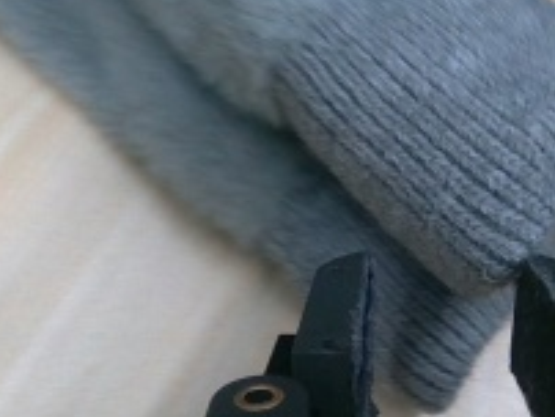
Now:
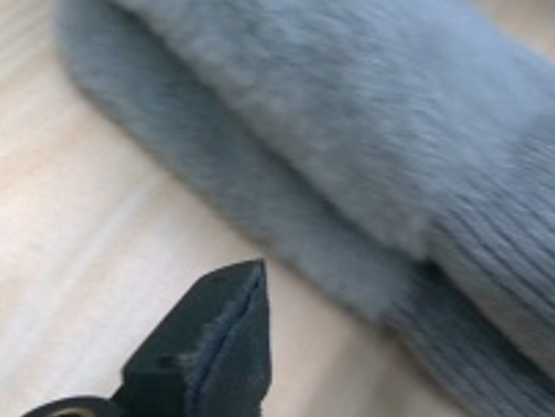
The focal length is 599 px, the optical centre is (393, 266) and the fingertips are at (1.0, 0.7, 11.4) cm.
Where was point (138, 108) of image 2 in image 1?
[13, 11]
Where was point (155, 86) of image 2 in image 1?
out of view
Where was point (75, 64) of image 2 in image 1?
out of view
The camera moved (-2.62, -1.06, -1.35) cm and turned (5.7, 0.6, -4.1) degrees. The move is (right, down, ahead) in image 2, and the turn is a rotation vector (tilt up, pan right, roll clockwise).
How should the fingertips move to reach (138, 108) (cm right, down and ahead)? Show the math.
Same point in image 1: (13, 11)
Lens distortion: small
Corrected for the turn = (13, 11) rotated by (-5.7, -0.6, 4.1) degrees = (35, 52)
Disparity in x = 35 − 138 = -103 px
Pixels from centre = 35 − 393 = -358 px
Depth = (focal length × move right − pixels from centre × move ahead) ÷ disparity = (599 × (-2.62) − (-358) × (-1.35)) ÷ (-103) = (-1569.38 − 483.3) ÷ (-103) = -2052.68 ÷ (-103) = 19.9 cm
Right of the camera = (x − centre x) × depth ÷ focal length = (138 − 393) × 19.9 ÷ 599 = -8.5 cm
Down from the camera = (y − centre y) × depth ÷ focal length = (108 − 266) × 19.9 ÷ 599 = -5.2 cm
Offset = (right, down, depth) − fingertips = (-8.5, -5.2, 19.9) − (1.0, 0.7, 11.4) = (-9.5, -5.9, 8.5) cm
Between the fingers? no
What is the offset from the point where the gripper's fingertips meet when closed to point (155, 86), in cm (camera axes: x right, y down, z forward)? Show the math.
Same point in image 1: out of view, so can't triangulate
Depth by eye ≈ 18.8 cm
Right of the camera = (x − centre x) × depth ÷ focal length = (155 − 393) × 18.8 ÷ 599 = -7.5 cm
Down from the camera = (y − centre y) × depth ÷ focal length = (86 − 266) × 18.8 ÷ 599 = -5.6 cm
Offset = (right, down, depth) − fingertips = (-7.5, -5.6, 18.8) − (1.0, 0.7, 11.4) = (-8.5, -6.3, 7.4) cm
Between the fingers? no
